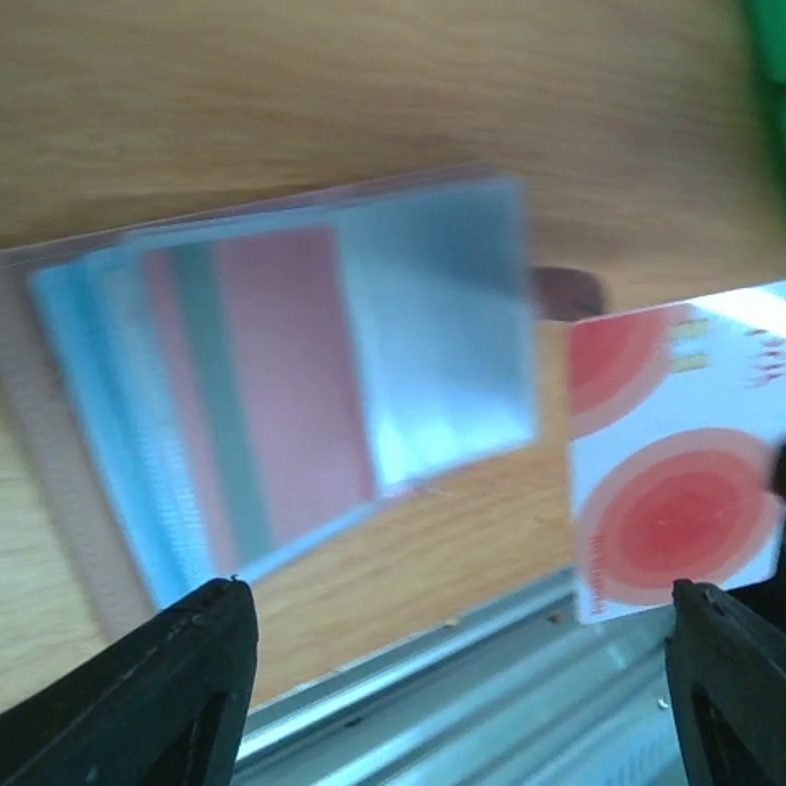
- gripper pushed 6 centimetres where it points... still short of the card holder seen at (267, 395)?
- yep
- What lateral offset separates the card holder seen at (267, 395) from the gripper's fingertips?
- left by 5.2 centimetres
